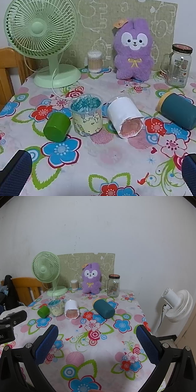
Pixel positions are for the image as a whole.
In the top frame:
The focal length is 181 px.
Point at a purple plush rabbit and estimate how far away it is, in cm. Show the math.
Location: (133, 51)
Opposite edges: (115, 51), (151, 49)
Apparent size = √((151 − 115)² + (51 − 49)²) = 36 px
Physical size ≈ 12.9 cm
Distance from the camera = focal length × physical size ÷ apparent size = 181 × 12.9 ÷ 36 = 64.9 cm
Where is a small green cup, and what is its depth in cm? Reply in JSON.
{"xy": [57, 126], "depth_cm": 36.1}
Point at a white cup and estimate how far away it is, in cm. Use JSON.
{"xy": [126, 116], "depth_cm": 36.9}
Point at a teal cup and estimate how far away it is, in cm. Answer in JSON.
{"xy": [180, 110], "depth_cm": 41.6}
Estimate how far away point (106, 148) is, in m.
0.37
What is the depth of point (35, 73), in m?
0.68
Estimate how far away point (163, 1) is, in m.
0.58
